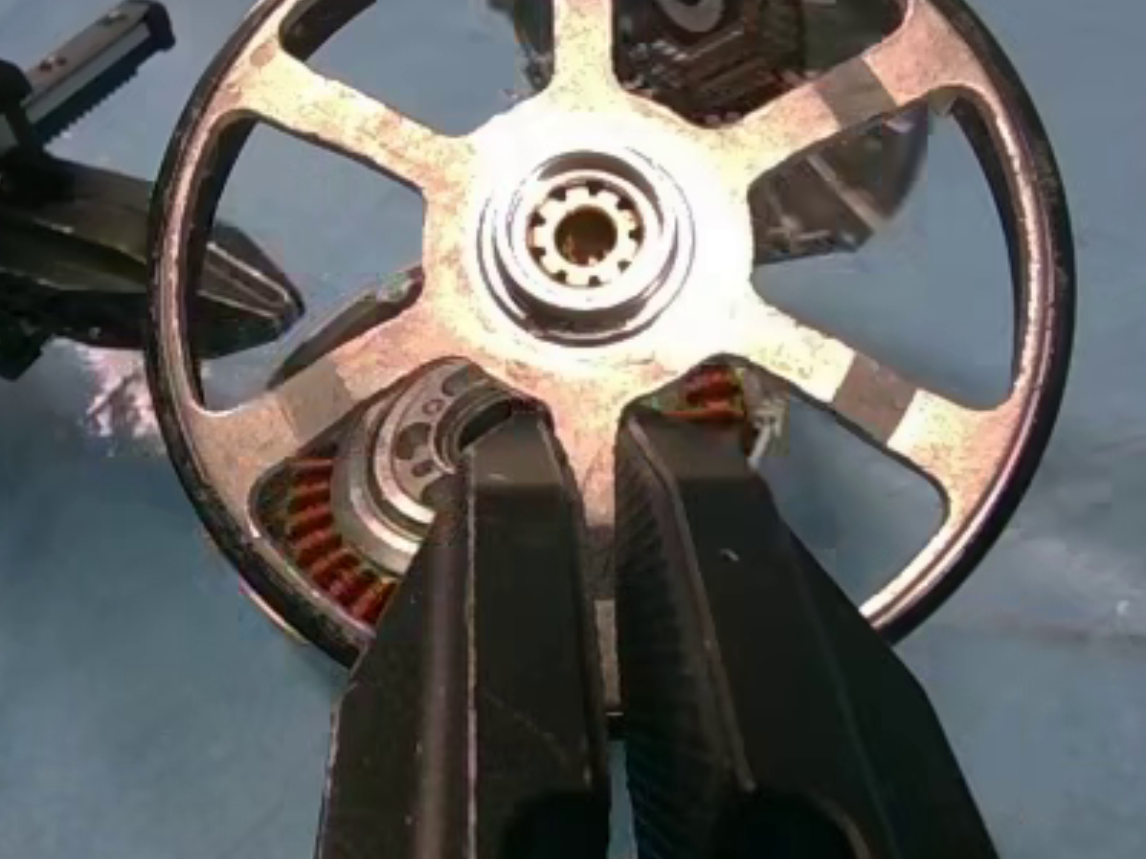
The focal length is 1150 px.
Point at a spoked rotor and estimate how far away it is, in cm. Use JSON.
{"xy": [578, 288], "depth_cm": 9.8}
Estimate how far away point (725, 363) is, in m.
0.100
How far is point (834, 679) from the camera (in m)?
0.066
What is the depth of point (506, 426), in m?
0.091
